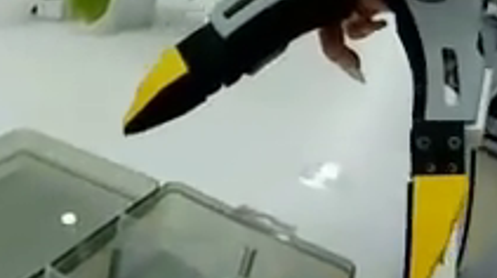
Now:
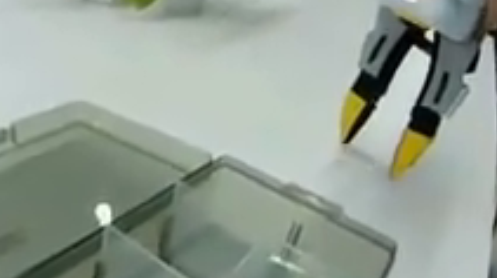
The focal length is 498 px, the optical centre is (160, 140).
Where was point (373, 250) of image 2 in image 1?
[331, 273]
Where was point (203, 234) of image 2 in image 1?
[153, 265]
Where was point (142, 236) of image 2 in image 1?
[88, 272]
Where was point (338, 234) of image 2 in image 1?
[293, 258]
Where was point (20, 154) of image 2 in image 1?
out of view
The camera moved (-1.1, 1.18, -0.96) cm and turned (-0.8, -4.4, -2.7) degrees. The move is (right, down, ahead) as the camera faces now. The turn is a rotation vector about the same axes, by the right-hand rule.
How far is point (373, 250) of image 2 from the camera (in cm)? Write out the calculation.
Match in image 1: (331, 273)
Lens distortion: too large to triangulate
Depth by eye ≈ 24.3 cm
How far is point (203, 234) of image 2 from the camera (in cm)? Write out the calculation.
Match in image 1: (153, 265)
Lens distortion: small
Without the rotation = (153, 265) rotated by (0.8, 4.4, 2.7) degrees = (186, 258)
Parallax in y = 258 − 234 = 24 px
Pixels from centre = 258 − 140 = 118 px
Depth = (focal length × move down − pixels from centre × move ahead) ÷ parallax = (498 × 1.18 − 118 × (-0.96)) ÷ 24 = (587.64 − (-113.28)) ÷ 24 = 700.92 ÷ 24 = 29.2 cm
